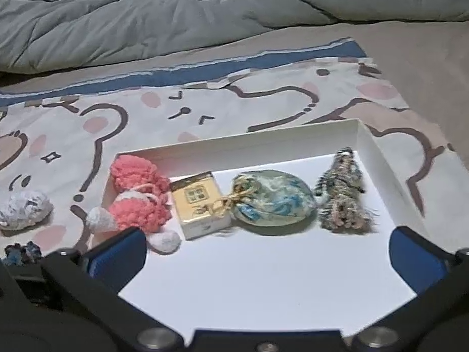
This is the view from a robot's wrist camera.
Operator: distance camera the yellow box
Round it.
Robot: The yellow box sits about 0.40 meters away.
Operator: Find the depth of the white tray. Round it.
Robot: The depth is 0.47 meters.
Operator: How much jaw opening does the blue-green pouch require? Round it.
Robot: Around 0.09 meters, I'd say.
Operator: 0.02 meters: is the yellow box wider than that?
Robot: yes
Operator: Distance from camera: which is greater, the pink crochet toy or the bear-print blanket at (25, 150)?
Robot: The bear-print blanket lies farther out.
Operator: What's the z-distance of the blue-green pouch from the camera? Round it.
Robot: 0.37 meters.
